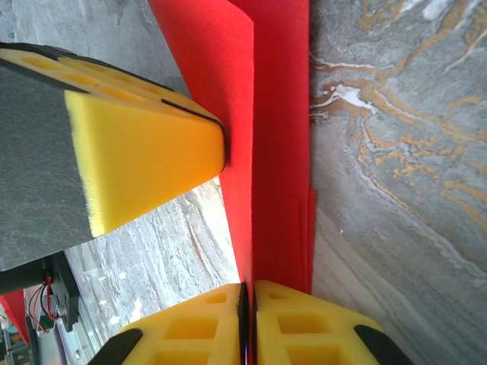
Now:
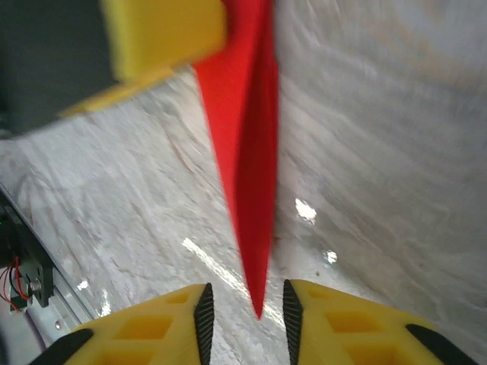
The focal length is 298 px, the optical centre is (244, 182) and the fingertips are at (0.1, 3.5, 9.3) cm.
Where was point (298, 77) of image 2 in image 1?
[344, 222]
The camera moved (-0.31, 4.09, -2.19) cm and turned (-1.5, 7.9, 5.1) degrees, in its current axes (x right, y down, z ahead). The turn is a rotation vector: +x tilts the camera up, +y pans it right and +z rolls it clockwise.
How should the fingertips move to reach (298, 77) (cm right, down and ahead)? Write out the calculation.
In image 1: (344, 222)
Lens distortion: small
With the camera's turn undone = (344, 222) rotated by (1.5, -7.9, -5.1) degrees = (303, 206)
Parallax in y = 206 - 77 = 129 px
Pixels from centre = 206 - 182 = 24 px
Depth = (focal length × move down - pixels from centre × move ahead) / parallax = (298 × 4.09 - 24 × (-2.19)) / 129 = (1218.82 - (-52.56)) / 129 = 1271.38 / 129 = 9.9 cm
Right of the camera = (x - centre x) × depth / focal length = (298 - 244) × 9.9 / 298 = 1.8 cm
Down from the camera = (y - centre y) × depth / focal length = (77 - 182) × 9.9 / 298 = -3.5 cm
From the fingertips = (right, down, depth) - fingertips = (1.8, -3.5, 9.9) - (0.1, 3.5, 9.3) = (1.7, -7.0, 0.6) cm
Between the fingers? no
